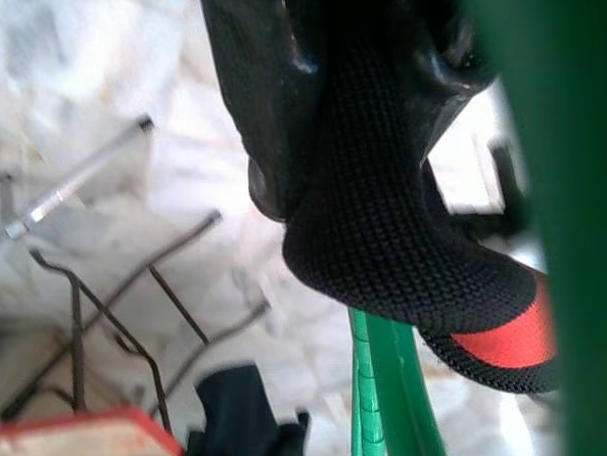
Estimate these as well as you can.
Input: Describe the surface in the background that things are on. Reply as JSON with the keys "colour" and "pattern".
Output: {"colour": "whitish", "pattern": "marbled"}
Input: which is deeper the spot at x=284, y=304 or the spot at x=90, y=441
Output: spot at x=284, y=304
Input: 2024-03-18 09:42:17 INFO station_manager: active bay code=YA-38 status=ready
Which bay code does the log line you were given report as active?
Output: The active bay code is YA-38.
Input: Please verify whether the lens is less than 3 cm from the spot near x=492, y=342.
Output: no
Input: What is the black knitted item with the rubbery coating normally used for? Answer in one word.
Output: Protection
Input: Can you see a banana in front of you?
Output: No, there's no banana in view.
